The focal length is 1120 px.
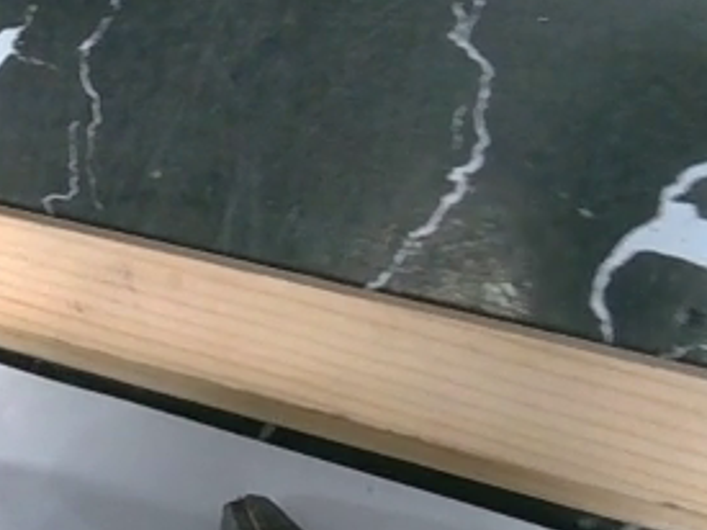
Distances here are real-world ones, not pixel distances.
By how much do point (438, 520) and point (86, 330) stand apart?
5.2cm

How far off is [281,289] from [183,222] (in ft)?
0.09

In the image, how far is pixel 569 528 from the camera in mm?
145

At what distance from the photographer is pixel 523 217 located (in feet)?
0.50

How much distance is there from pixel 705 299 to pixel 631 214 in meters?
0.01

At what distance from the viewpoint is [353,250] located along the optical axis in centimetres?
15.5

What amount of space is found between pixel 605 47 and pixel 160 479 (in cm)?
8.0

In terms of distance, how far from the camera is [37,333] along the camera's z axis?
0.15 meters

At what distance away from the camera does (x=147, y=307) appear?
143mm

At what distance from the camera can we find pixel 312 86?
156 mm

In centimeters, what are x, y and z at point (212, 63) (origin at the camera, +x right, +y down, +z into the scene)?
(-2.0, -2.8, 15.9)

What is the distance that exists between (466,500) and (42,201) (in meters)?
0.07

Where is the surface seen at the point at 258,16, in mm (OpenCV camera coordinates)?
(-14, -34, 158)

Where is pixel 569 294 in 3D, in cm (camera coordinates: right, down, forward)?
(2.6, 0.4, 15.0)

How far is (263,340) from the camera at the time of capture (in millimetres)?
140

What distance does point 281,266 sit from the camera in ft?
0.52

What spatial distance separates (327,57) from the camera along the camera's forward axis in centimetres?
15.6
